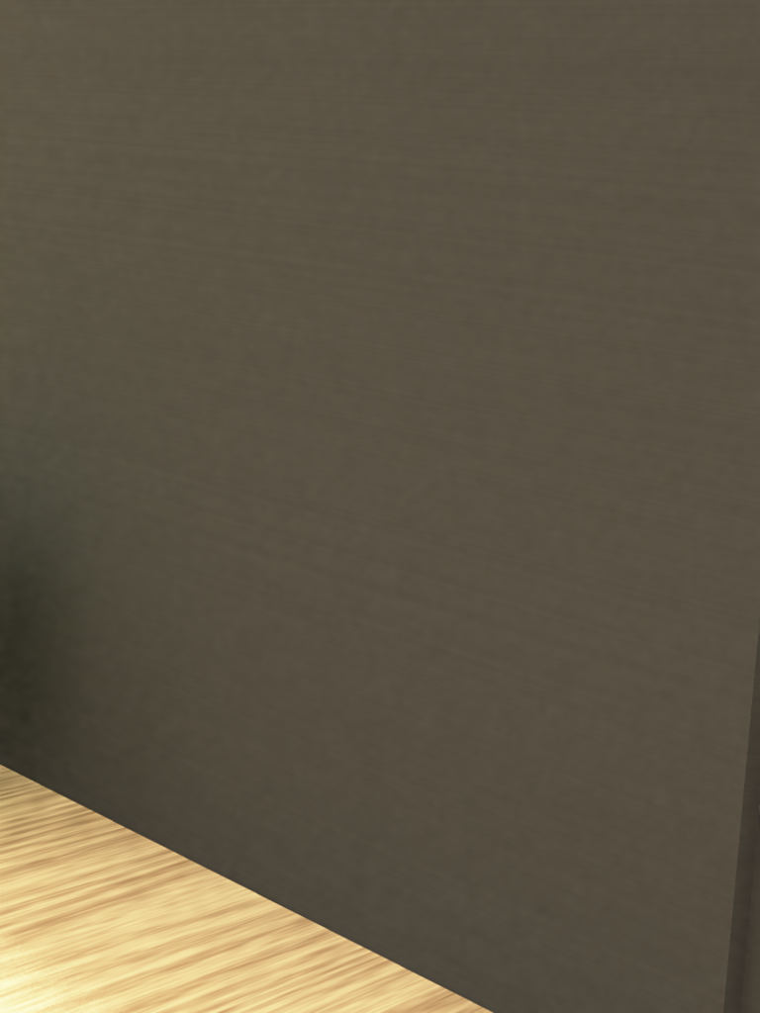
**Question:** Depth to pixel x=712, y=960, please. Use mm.
**Answer:** 481 mm

**Question:** Depth to pixel x=96, y=717, please. Use mm.
**Answer:** 669 mm

**Question:** Depth to pixel x=251, y=705, please. Use mm.
**Answer:** 609 mm

**Question:** Depth to pixel x=584, y=652, please. Use mm.
**Answer:** 511 mm

**Question:** Depth to pixel x=606, y=804, please. Use mm.
**Answer:** 506 mm

**Question:** Depth to pixel x=184, y=229, please. Use mm.
**Answer:** 635 mm

**Question:** What is the distance between the camera and pixel x=33, y=379? Use mm.
**Answer:** 699 mm

**Question:** Give me the direct distance from pixel x=33, y=379 to pixel x=712, y=960. Use mm.
**Answer:** 275 mm

